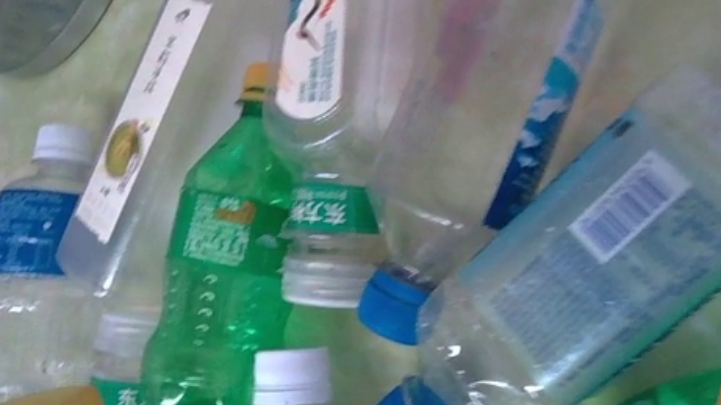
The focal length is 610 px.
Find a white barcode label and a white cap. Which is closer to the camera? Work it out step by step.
White barcode label: at (652, 185), depth ≈ 17.0 cm
White cap: at (291, 377), depth ≈ 23.5 cm
Compare the depths: 17.0 < 23.5
Closer to the camera: white barcode label
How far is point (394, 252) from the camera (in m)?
0.228
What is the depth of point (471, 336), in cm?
19.0
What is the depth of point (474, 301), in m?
0.192
